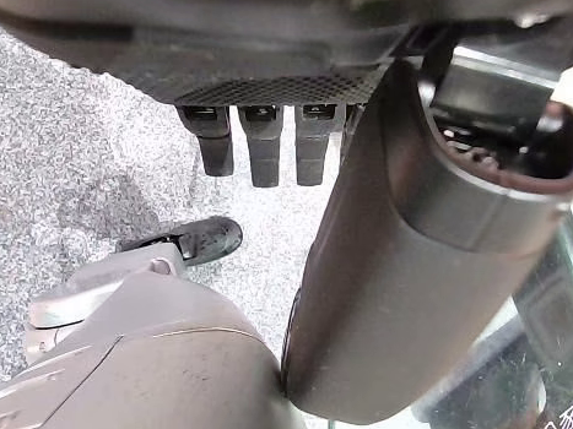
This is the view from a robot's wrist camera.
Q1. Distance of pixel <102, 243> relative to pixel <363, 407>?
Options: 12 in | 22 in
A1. 22 in

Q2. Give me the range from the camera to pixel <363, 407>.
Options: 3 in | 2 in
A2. 3 in

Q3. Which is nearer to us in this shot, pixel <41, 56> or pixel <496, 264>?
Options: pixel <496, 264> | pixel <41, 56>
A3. pixel <496, 264>

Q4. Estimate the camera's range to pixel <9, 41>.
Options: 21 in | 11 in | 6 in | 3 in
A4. 21 in

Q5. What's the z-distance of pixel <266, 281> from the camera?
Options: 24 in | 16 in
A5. 24 in

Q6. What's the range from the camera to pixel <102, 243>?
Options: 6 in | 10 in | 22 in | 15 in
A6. 22 in

